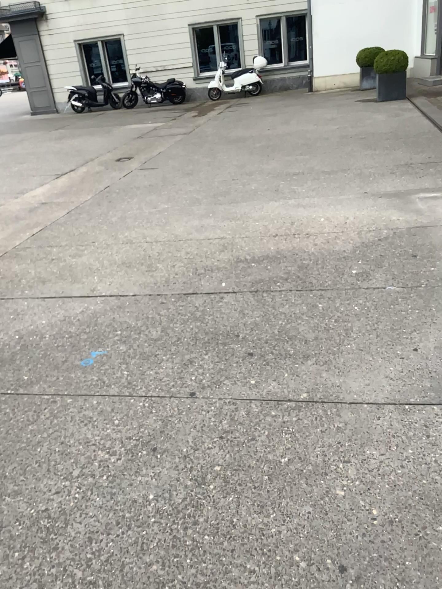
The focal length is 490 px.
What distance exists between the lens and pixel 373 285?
323 cm

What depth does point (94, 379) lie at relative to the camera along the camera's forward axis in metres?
2.68

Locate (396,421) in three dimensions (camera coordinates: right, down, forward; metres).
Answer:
(0.74, 0.56, 2.08)

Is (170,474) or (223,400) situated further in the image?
(223,400)

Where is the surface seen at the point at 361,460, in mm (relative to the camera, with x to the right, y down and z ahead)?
(552, 671, 1926)

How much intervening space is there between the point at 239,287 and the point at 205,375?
1.03 metres

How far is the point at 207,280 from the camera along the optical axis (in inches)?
144

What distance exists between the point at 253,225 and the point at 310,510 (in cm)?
327

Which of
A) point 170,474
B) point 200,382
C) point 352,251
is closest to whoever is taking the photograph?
point 170,474

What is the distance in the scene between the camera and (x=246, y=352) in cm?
272

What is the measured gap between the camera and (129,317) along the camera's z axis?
329 centimetres

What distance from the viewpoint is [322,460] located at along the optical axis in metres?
1.95

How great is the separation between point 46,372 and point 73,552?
1.27 m

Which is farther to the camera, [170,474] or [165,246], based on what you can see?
[165,246]

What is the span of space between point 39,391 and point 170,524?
4.03ft

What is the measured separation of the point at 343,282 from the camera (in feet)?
10.9

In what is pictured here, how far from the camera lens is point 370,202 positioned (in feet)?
16.1

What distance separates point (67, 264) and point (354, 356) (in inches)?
110

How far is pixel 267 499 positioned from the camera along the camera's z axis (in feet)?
5.96

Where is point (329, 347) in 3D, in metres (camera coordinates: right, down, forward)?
(0.59, 0.32, 2.66)

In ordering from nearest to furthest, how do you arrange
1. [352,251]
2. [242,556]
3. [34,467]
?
[242,556], [34,467], [352,251]

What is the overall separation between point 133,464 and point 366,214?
341cm

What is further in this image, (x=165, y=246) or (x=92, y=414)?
(x=165, y=246)
